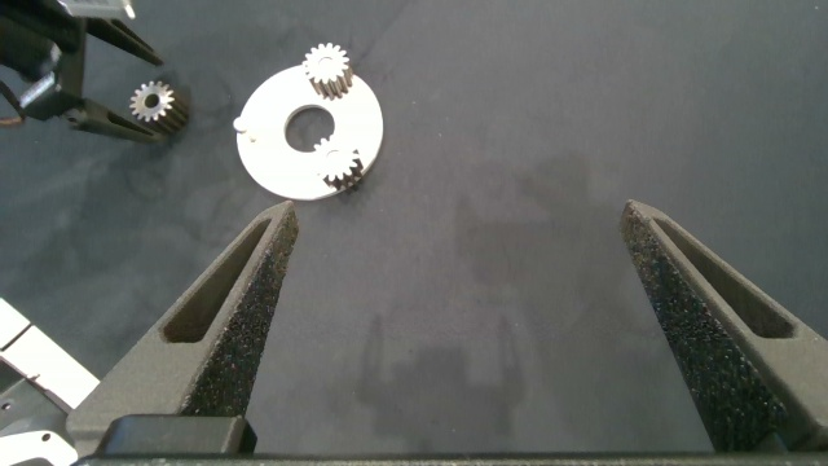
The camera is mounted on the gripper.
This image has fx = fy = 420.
Looking at the picture, what's the actual width of the gear at (326,64) (cm)? Roughly is fine. Return JSON.
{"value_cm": 4}
If I'm looking through this camera, how far away is the gear at (326,64) (cm)? Roughly is fine. Return JSON.
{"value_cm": 38}
